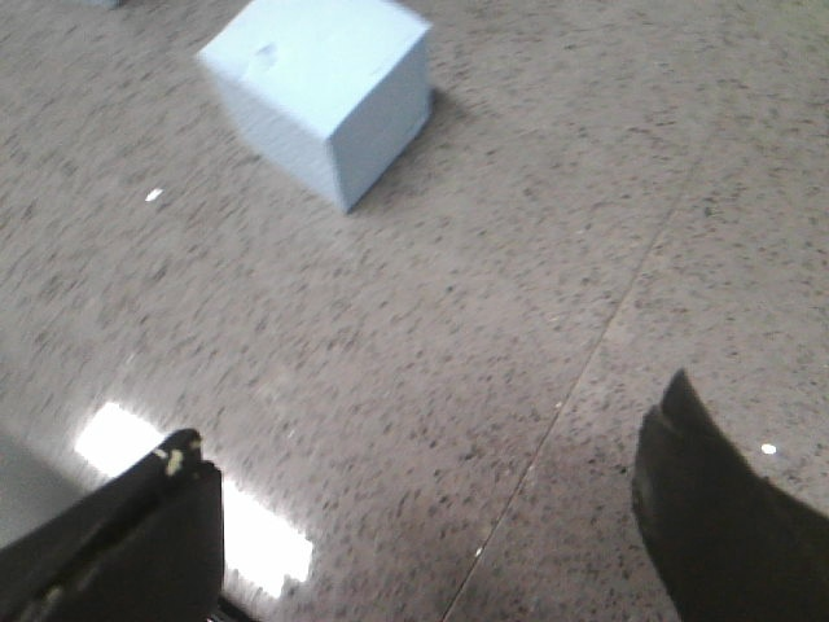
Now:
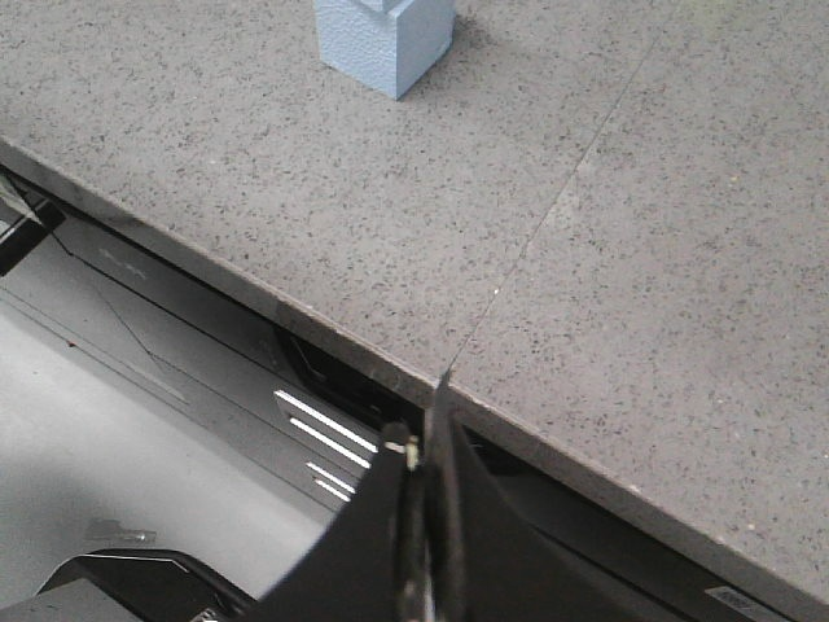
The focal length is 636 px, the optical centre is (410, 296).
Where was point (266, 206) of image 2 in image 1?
[157, 400]
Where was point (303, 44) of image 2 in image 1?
[217, 119]
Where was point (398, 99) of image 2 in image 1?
[351, 212]
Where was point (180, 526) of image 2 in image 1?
hidden
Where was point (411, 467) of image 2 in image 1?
on the gripper
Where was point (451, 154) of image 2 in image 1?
[424, 310]
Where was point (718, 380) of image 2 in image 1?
out of view
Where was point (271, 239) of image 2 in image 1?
hidden
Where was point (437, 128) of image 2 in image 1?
[406, 264]
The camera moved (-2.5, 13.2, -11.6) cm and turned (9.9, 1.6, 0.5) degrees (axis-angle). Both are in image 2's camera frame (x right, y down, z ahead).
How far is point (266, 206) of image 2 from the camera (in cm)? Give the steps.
Match in image 1: (157, 400)
Lens distortion: small
With the camera's turn undone = (157, 400) rotated by (-9.9, -1.6, -0.5) degrees = (126, 522)
Shift in y = 522 − 206 = 316 px
Pixels from centre = 522 − 296 = 226 px
Depth = (focal length × move down − pixels from centre × move ahead) ÷ shift = (636 × 13.2 − 226 × (-11.6)) ÷ 316 = (8395.2 − (-2621.6)) ÷ 316 = 11016.8 ÷ 316 = 34.9 cm
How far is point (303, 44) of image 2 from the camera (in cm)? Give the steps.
Match in image 1: (217, 119)
Lens distortion: small
With the camera's turn undone = (217, 119) rotated by (-9.9, -1.6, -0.5) degrees = (203, 234)
Shift in y = 234 − 44 = 190 px
Pixels from centre = 234 − 296 = -62 px
Depth = (focal length × move down − pixels from centre × move ahead) ÷ shift = (636 × 13.2 − (-62) × (-11.6)) ÷ 190 = (8395.2 − 719.2) ÷ 190 = 7676 ÷ 190 = 40.4 cm
